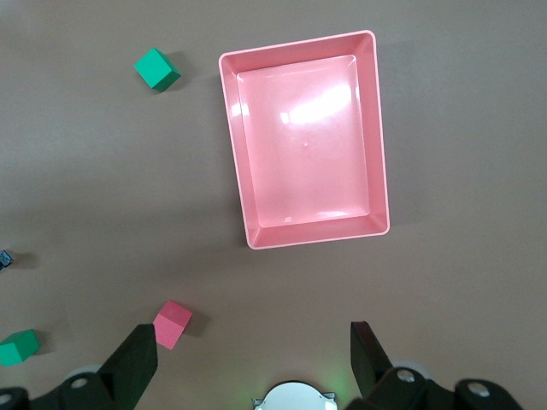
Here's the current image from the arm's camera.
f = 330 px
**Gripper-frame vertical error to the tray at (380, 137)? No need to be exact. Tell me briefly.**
Shift 13 cm up.

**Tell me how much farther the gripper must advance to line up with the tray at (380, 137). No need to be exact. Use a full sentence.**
The axial distance from the jaws to the tray is 38 cm.

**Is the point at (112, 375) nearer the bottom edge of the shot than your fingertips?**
Yes.

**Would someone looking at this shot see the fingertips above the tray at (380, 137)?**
No.

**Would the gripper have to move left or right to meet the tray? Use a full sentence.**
To line up with the tray, the gripper must shift right.

